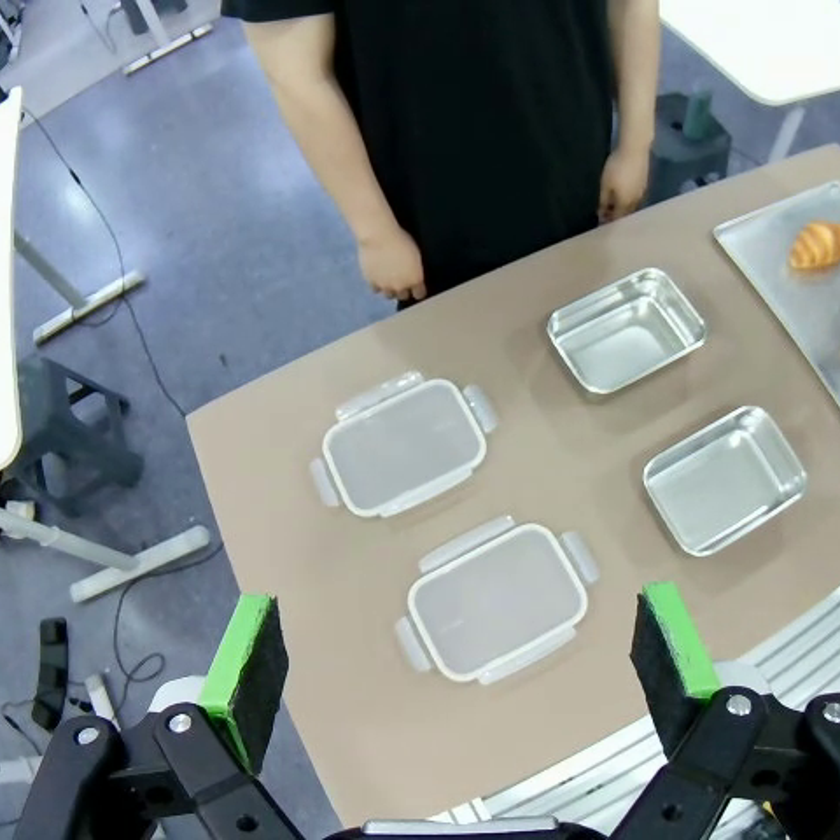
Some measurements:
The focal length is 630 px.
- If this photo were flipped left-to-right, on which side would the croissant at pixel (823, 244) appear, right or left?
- Left.
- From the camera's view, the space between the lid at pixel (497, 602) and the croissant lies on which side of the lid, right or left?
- Right.
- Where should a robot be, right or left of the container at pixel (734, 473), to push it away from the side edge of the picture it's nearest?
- Right.
